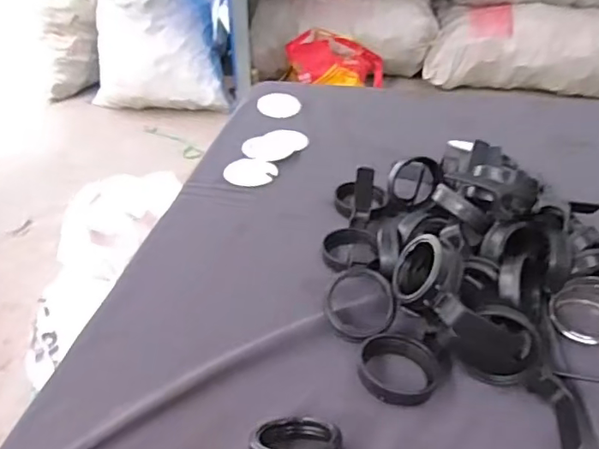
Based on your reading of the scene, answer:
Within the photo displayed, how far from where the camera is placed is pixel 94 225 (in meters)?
0.912

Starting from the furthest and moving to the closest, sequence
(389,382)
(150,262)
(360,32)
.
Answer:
(360,32) > (150,262) > (389,382)

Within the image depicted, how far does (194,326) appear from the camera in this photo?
0.566 metres

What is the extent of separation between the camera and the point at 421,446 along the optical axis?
1.443 ft

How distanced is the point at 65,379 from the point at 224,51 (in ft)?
7.291

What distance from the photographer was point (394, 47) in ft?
7.498

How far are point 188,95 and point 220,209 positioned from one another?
1507 millimetres

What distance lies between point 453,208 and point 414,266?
0.073 meters

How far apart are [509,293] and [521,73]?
1.917 meters

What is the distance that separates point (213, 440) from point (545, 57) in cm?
204.4

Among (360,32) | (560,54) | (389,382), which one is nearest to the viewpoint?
(389,382)

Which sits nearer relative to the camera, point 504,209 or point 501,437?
point 501,437

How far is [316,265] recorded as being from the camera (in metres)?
0.649

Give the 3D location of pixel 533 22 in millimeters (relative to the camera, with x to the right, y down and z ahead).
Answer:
(889, -768, 2097)

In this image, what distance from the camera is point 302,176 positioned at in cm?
80.0

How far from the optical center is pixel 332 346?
0.508m

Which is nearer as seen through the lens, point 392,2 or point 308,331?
point 308,331

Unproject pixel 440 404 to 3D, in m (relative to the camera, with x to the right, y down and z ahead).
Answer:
(0.121, 0.155, 0.471)

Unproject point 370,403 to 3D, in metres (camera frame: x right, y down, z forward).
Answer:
(0.061, 0.153, 0.470)

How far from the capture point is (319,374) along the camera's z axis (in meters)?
0.489

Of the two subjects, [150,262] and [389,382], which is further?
[150,262]

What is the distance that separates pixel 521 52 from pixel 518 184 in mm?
1747

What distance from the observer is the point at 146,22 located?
199.1 cm
